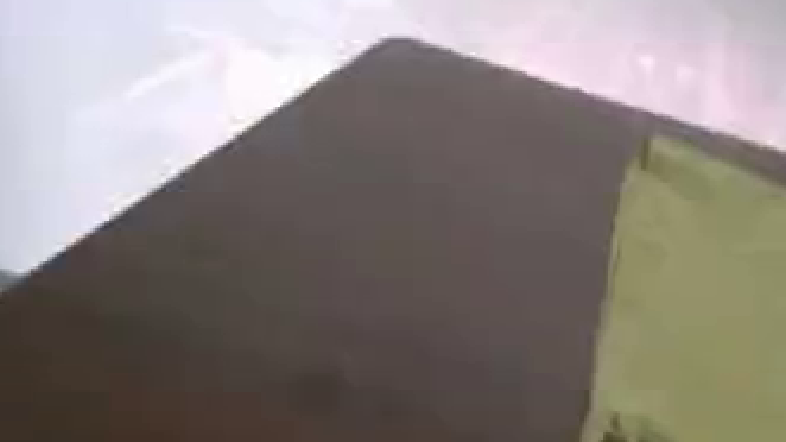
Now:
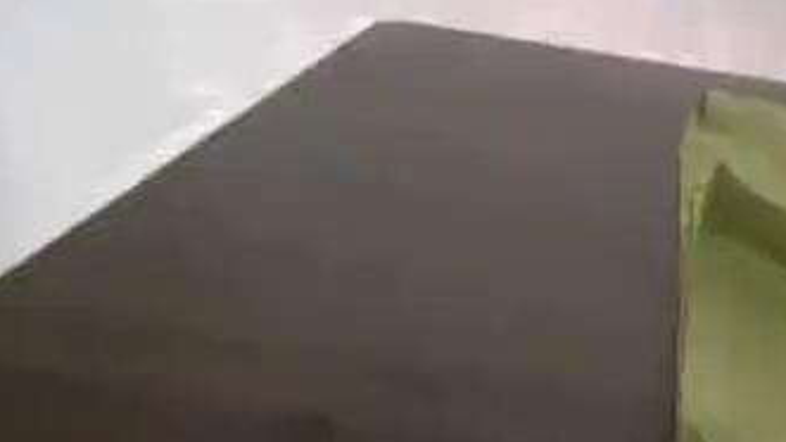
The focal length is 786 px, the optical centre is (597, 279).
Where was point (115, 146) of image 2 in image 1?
[119, 102]
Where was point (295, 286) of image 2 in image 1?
[301, 275]
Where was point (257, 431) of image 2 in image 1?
[268, 387]
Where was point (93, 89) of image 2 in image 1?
[106, 47]
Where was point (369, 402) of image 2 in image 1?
[353, 375]
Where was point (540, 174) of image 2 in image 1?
[507, 202]
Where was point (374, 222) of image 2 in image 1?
[367, 228]
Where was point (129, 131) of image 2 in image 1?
[135, 91]
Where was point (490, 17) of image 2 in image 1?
[484, 38]
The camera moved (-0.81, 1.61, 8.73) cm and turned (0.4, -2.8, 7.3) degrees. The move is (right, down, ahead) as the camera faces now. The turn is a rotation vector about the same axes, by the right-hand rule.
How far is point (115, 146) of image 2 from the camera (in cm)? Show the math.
Same point in image 1: (119, 102)
Lens distortion: small
Without the rotation = (119, 102) rotated by (-0.4, 2.8, -7.3) degrees = (153, 171)
Disparity in x = 153 − 115 = 38 px
Pixels from centre = 153 − 597 = -444 px
Depth = (focal length × move right − pixels from centre × move ahead) / disparity = (786 × (-0.81) − (-444) × 8.73) / 38 = (-636.66 − (-3876.12)) / 38 = 3239.46 / 38 = 85.2 cm
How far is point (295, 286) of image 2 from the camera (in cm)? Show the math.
Same point in image 1: (301, 275)
Lens distortion: small
Without the rotation = (301, 275) rotated by (-0.4, 2.8, -7.3) degrees = (346, 315)
Disparity in x = 346 − 295 = 51 px
Pixels from centre = 346 − 597 = -251 px
Depth = (focal length × move right − pixels from centre × move ahead) / disparity = (786 × (-0.81) − (-251) × 8.73) / 51 = (-636.66 − (-2191.23)) / 51 = 1554.57 / 51 = 30.5 cm
